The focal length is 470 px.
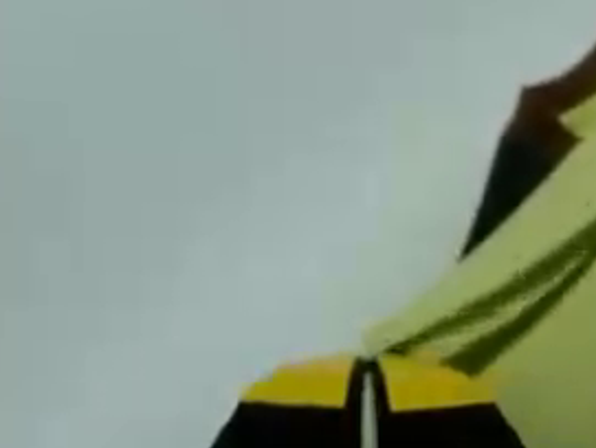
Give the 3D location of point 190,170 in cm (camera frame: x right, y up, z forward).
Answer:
(-4.8, 2.3, 20.5)

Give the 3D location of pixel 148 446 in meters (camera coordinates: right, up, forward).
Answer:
(-0.059, -0.086, 0.158)

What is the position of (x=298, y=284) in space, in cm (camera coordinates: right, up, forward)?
(0.0, -2.3, 17.6)

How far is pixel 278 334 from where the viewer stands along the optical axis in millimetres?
169

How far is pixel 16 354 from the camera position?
0.591ft

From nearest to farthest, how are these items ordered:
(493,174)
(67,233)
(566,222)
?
(566,222) < (493,174) < (67,233)

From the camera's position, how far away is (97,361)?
17.4cm

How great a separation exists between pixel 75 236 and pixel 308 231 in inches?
4.28

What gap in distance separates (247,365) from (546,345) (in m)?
0.11

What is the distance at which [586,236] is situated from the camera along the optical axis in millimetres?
152

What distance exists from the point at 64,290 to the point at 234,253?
0.08m

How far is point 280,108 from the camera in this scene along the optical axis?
21.1 centimetres

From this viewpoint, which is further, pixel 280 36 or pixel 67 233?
pixel 280 36

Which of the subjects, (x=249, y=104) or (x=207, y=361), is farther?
(x=249, y=104)

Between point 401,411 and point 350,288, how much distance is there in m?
0.09

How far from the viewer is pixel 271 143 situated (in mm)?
204

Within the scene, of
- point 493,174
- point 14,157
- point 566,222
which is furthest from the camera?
point 14,157

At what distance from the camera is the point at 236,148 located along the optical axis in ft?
0.68

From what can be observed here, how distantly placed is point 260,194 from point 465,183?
8.4cm

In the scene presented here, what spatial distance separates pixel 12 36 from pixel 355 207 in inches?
11.26

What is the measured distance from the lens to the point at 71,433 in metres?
0.16

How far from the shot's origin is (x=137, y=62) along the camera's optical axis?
0.24 meters
